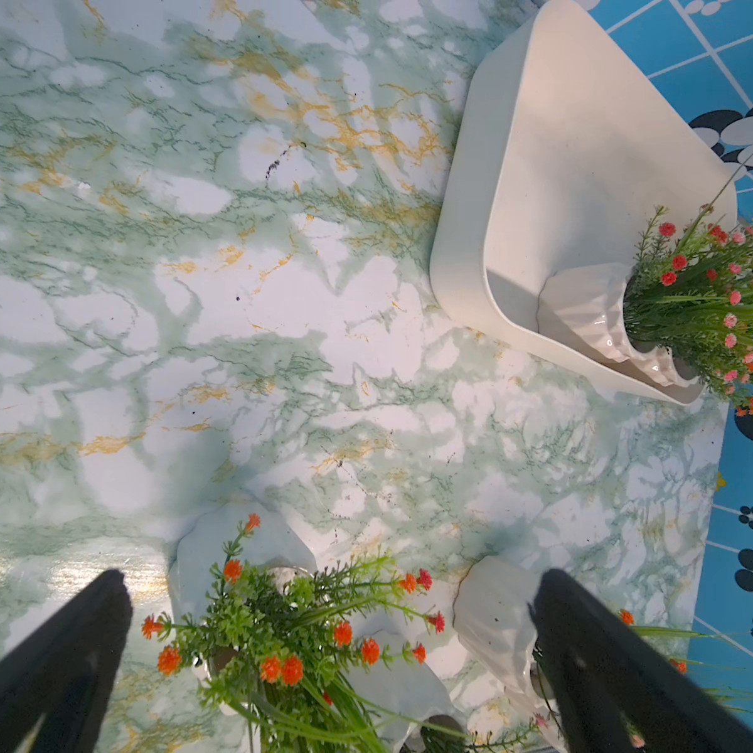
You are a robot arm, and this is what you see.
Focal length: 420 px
What's the straight-line gap from fingertip to the potted gypsophila @ [708, 315]?
(A) 68.6cm (B) 13.3cm (C) 23.0cm (D) 39.7cm
(D)
